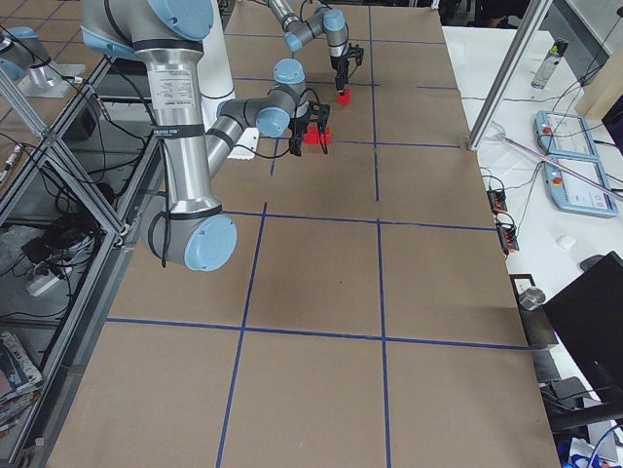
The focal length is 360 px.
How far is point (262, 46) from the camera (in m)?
1.886
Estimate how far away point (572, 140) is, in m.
1.813
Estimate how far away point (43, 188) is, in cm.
226.0
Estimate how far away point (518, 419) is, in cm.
89.1
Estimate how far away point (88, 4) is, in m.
0.627
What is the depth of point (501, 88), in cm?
120.4
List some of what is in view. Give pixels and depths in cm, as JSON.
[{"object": "plastic bottle", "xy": [557, 52], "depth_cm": 172.1}, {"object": "metal cup", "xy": [530, 297], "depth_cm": 108.6}, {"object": "stack of books", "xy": [20, 380], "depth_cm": 153.2}, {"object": "white power strip", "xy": [43, 284], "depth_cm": 188.0}, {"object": "aluminium frame post", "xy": [532, 21], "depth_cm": 103.1}, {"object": "black laptop", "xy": [586, 313], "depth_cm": 85.7}]
